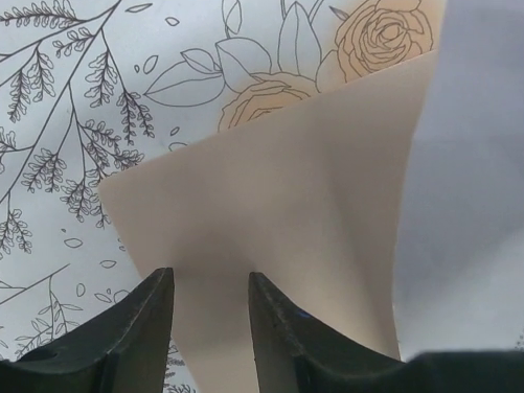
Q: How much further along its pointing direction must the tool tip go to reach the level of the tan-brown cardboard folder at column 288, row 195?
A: approx. 0.016 m
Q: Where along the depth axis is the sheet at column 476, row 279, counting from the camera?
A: approx. 0.141 m
